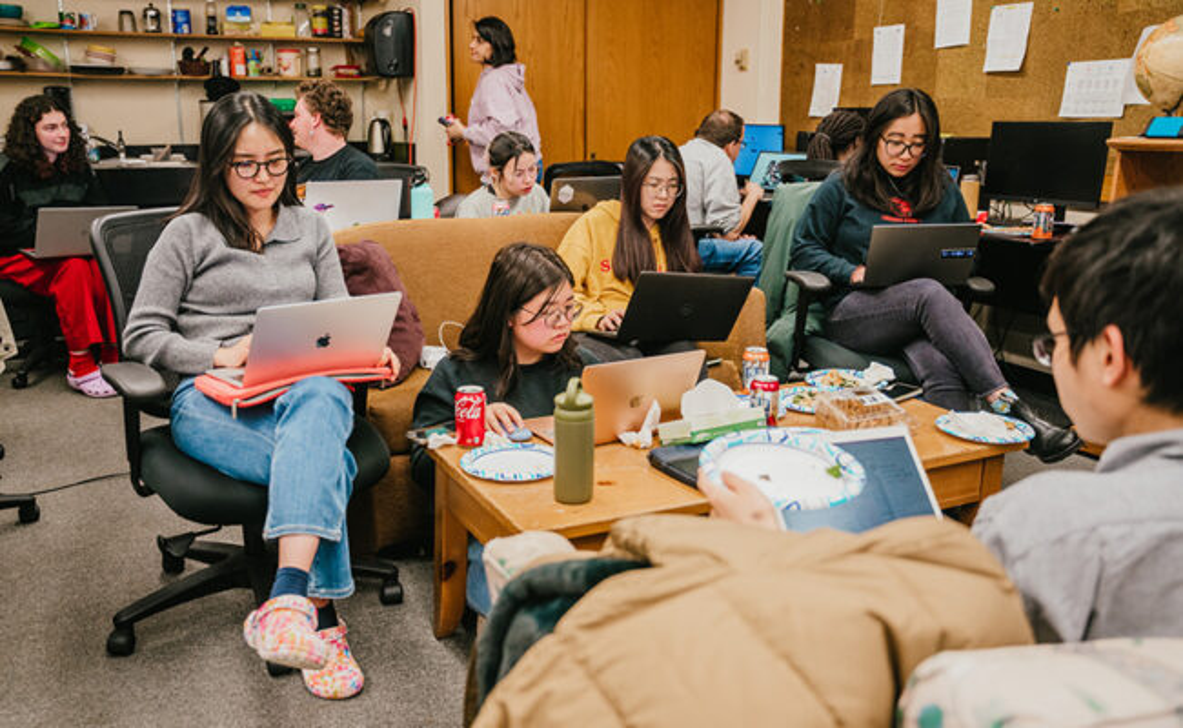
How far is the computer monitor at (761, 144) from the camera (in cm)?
577.3
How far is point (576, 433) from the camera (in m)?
1.63
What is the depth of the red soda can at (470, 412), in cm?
193.7
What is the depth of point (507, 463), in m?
1.83
